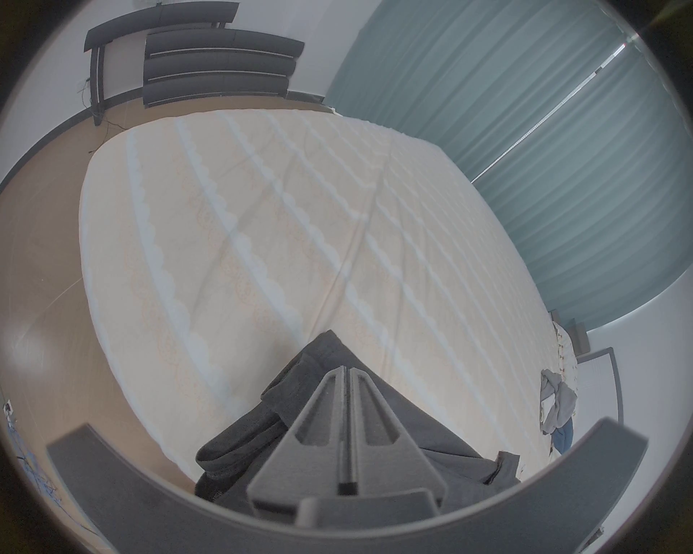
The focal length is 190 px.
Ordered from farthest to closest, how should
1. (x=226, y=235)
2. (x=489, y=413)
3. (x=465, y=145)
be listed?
(x=465, y=145), (x=489, y=413), (x=226, y=235)

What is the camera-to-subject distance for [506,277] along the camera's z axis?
0.52 m

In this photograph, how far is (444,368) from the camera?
0.22 metres

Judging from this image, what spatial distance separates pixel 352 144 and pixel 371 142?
10.1 cm

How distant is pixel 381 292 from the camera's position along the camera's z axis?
0.22 metres

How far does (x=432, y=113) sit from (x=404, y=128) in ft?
0.93

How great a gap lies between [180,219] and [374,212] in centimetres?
25.4

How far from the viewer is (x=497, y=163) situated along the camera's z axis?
3.214ft

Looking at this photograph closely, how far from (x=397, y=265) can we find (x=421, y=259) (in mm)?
61

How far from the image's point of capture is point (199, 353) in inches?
4.40

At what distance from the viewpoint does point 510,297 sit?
0.47 metres

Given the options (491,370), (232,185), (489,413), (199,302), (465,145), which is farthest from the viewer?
(465,145)

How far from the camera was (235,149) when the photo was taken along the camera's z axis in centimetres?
20.4

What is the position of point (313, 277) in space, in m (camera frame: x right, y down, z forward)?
(-0.031, 0.000, 0.185)

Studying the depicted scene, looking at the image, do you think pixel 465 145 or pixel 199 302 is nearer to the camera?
pixel 199 302

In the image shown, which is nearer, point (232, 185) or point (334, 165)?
point (232, 185)

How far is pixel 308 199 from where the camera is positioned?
22.8cm

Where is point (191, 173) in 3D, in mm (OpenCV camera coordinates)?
(-176, -119, 161)

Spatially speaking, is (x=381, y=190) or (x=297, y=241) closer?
(x=297, y=241)

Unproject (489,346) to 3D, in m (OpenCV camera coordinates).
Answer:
(0.282, 0.135, 0.298)

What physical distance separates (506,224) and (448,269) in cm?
136.4

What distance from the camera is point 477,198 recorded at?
32.07 inches

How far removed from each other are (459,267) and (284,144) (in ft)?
1.31
